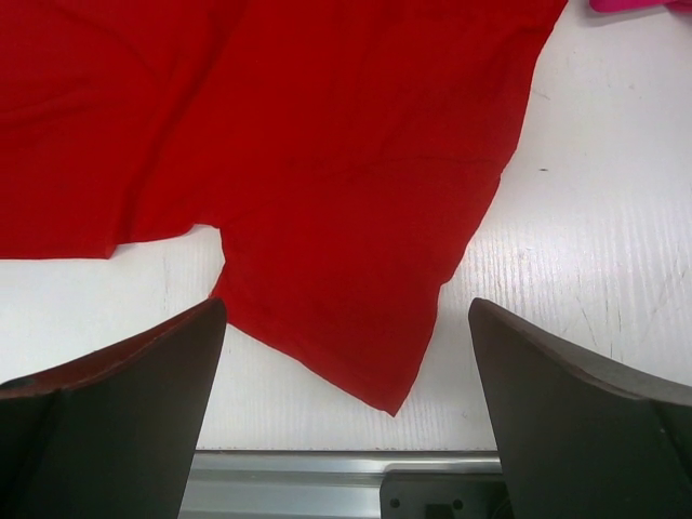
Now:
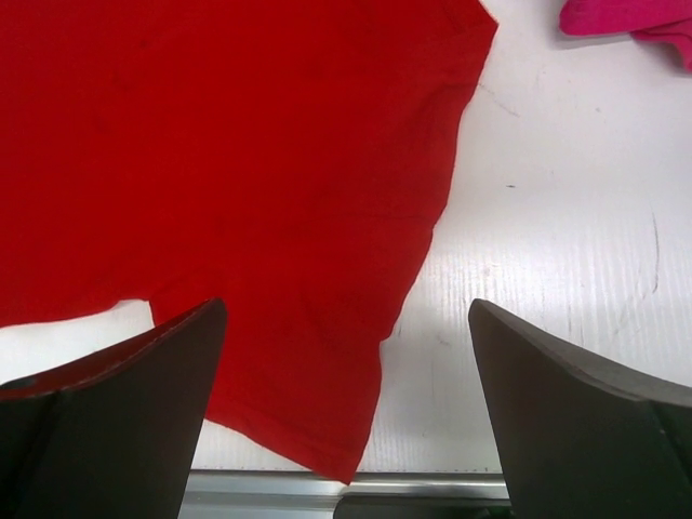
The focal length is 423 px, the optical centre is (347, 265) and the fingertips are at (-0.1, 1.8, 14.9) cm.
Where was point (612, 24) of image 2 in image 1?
out of view
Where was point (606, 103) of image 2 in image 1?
[641, 80]
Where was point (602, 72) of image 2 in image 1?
[637, 48]
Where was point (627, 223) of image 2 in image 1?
[665, 203]
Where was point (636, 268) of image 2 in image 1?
[674, 247]
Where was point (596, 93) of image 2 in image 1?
[630, 70]
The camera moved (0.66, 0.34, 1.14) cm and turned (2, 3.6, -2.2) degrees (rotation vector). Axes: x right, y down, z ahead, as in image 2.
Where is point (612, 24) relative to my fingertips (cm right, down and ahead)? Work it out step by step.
Same point in image 1: out of view, so can't triangulate
Depth ≈ 26.4 cm
Right of the camera ≈ 16.8 cm
Down from the camera ≈ -15.2 cm
Offset = (right, down, depth) - fingertips = (16.8, -15.2, 26.4) - (-0.1, 1.8, 14.9) = (16.9, -17.0, 11.5) cm
If I closed now, would that point be between the fingertips? no
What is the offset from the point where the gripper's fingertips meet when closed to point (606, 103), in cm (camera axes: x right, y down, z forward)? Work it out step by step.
Same point in image 1: (641, 80)
Lens distortion: small
Without the rotation = (641, 80) rotated by (-2, -3.6, 2.2) degrees = (606, 115)
Parallax in y = 115 - 103 = 12 px
Pixels from centre = 115 - 265 = -150 px
Depth = (focal length × move down - pixels from centre × move ahead) / parallax = (423 × 0.34 - (-150) × 1.14) / 12 = (143.82 - (-171)) / 12 = 314.82 / 12 = 26.2 cm
Right of the camera ≈ 16.2 cm
Down from the camera ≈ -10.2 cm
Offset = (right, down, depth) - fingertips = (16.2, -10.2, 26.2) - (-0.1, 1.8, 14.9) = (16.3, -12.0, 11.3) cm
If I closed now, would that point be between the fingertips? no
